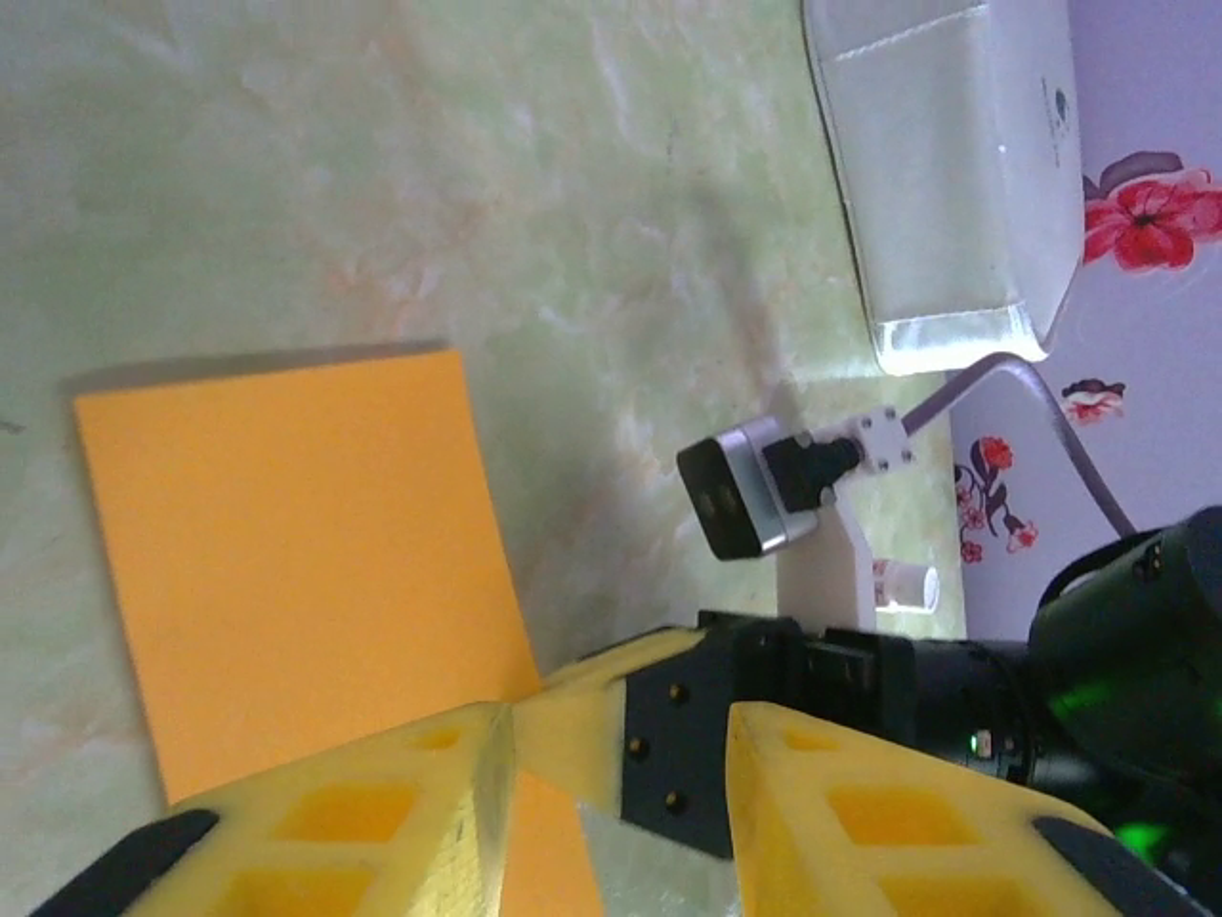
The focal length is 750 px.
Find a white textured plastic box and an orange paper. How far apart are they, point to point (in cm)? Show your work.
White textured plastic box: pixel (948, 100), depth ≈ 38.7 cm
Orange paper: pixel (312, 574), depth ≈ 18.6 cm
Offset across the image ≈ 32.9 cm
Depth offset = 38.7 - 18.6 = 20.1 cm
Total distance = sqrt(offset across the image^2 + depth offset^2) = sqrt(32.9^2 + 20.1^2) = 38.6 cm
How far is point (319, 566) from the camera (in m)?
0.19
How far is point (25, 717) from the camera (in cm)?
14.1
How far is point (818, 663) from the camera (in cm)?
20.4
